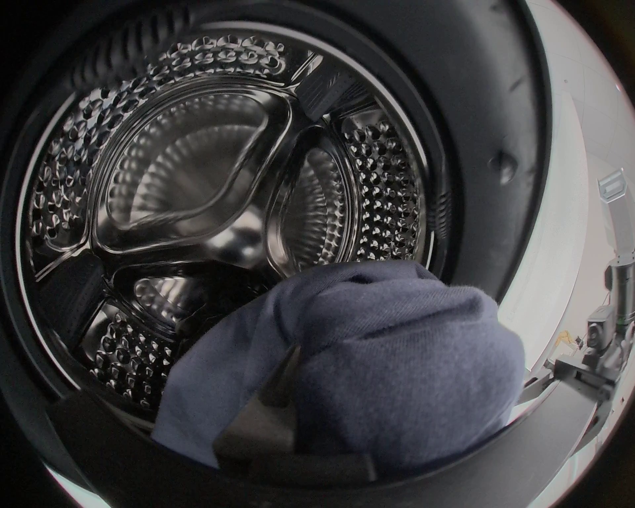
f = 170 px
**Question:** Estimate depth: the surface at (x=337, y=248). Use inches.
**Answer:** Roughly 15.7in.

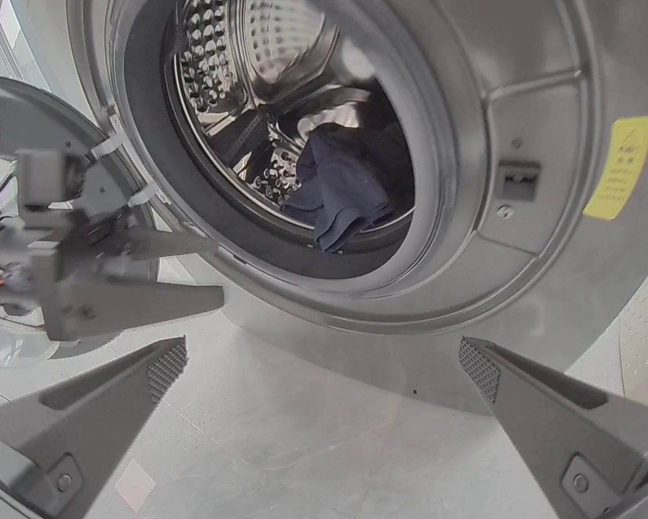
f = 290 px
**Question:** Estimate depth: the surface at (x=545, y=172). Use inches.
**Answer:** Roughly 4.6in.

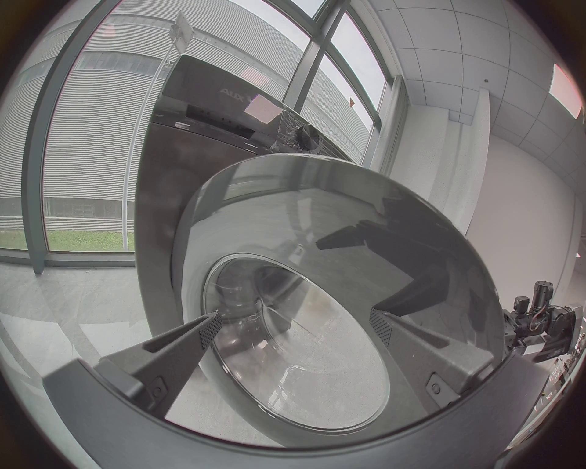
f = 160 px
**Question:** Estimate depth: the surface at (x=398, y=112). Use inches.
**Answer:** Roughly 67.1in.

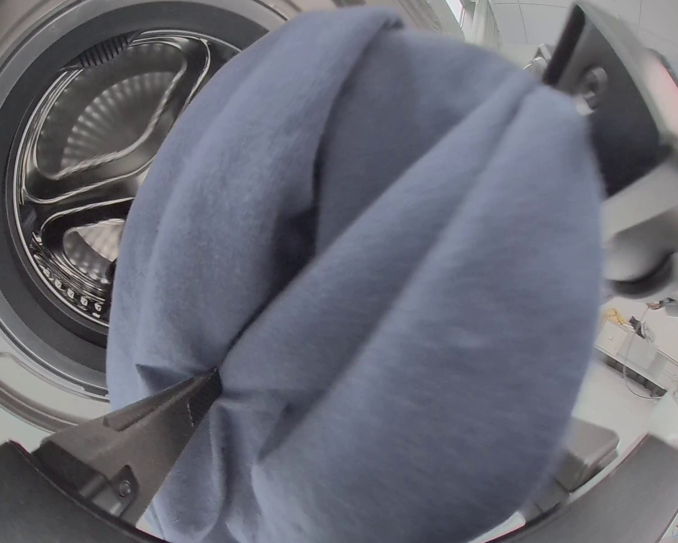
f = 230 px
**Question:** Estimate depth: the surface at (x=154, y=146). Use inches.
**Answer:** Roughly 10.4in.

